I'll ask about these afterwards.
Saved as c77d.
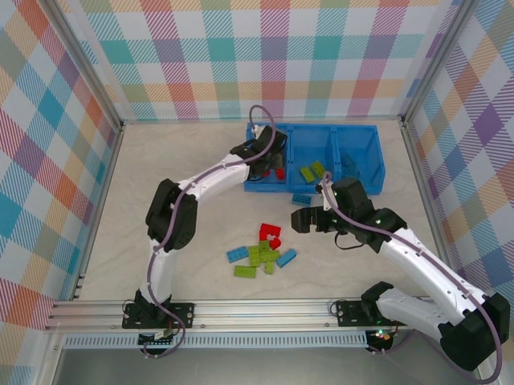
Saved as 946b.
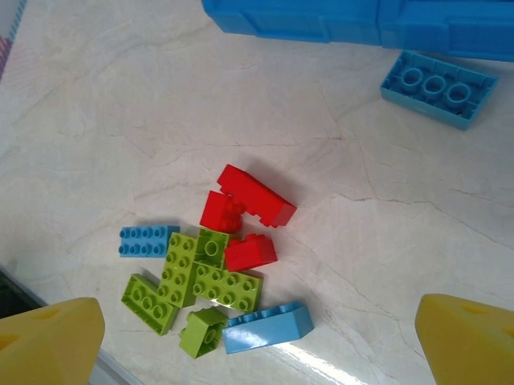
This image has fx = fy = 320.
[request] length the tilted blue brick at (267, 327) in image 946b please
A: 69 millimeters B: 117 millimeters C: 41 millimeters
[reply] A
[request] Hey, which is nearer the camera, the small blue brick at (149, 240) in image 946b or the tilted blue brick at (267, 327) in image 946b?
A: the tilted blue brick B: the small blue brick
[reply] A
